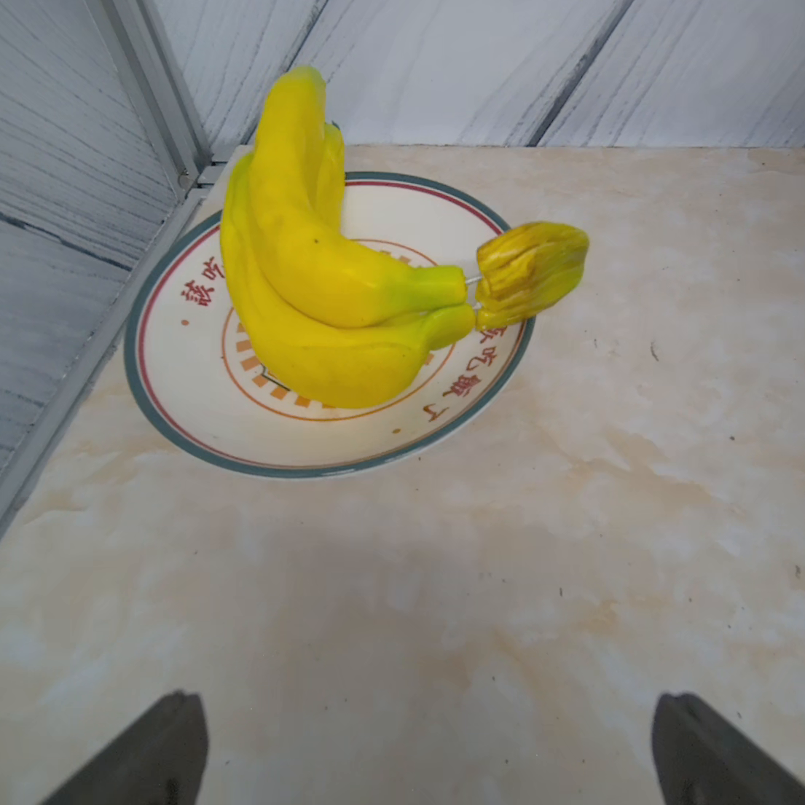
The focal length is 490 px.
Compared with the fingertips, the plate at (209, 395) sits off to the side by 9.0 centimeters to the left.
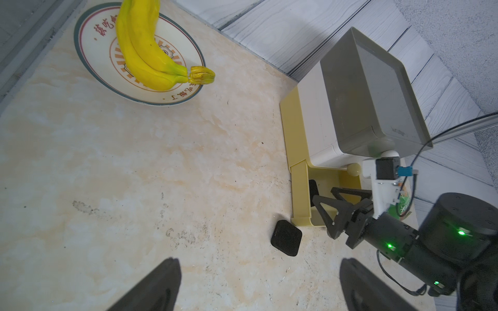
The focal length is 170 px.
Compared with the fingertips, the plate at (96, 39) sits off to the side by 26.2 centimeters to the left.
